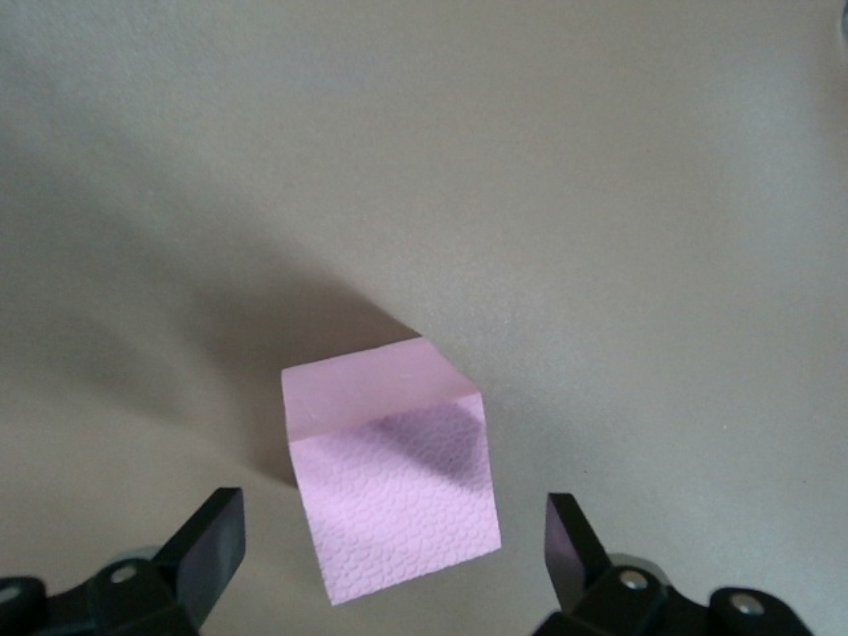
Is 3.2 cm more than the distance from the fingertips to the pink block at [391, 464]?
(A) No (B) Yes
B
